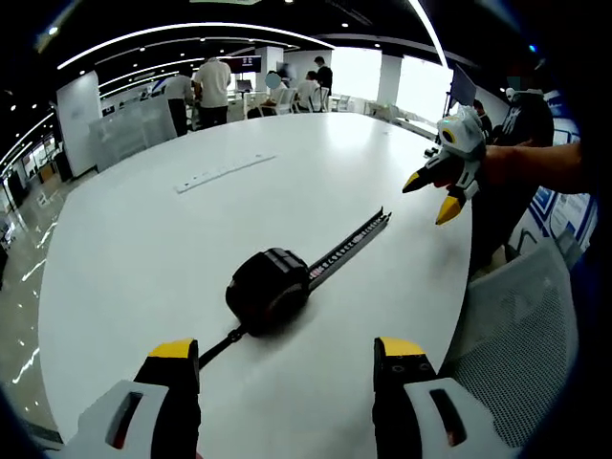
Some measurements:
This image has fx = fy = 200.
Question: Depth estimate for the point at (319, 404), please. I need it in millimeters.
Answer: ~151 mm

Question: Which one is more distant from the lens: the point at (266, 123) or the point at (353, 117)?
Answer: the point at (353, 117)

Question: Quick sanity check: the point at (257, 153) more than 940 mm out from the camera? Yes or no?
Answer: no

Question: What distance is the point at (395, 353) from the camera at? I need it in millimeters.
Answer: ~80 mm

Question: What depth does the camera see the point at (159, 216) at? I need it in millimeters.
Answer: ~341 mm

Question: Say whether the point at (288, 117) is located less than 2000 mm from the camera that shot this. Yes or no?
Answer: yes

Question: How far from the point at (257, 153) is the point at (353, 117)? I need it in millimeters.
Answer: ~1203 mm

